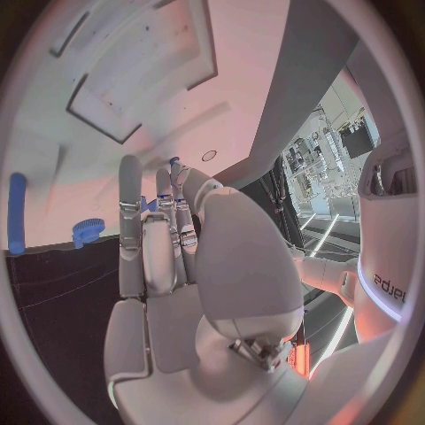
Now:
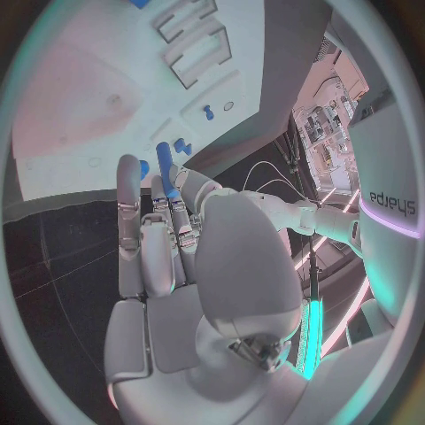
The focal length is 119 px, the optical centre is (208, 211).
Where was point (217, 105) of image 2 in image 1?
[191, 157]
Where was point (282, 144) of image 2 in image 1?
[267, 182]
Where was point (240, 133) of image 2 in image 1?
[223, 178]
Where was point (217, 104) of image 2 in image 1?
[190, 156]
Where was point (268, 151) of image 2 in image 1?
[253, 190]
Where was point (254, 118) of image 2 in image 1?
[242, 163]
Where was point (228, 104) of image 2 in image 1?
[209, 153]
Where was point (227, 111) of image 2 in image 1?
[208, 161]
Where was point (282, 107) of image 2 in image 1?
[274, 150]
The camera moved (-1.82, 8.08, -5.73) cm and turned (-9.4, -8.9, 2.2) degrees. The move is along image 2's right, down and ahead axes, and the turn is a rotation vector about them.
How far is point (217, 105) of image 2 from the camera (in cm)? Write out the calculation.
Match in image 1: (191, 157)
Lens distortion: too large to triangulate
Depth ≈ 18.9 cm
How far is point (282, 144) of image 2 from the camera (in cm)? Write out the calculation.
Match in image 1: (267, 182)
Lens distortion: too large to triangulate
Depth ≈ 63.2 cm
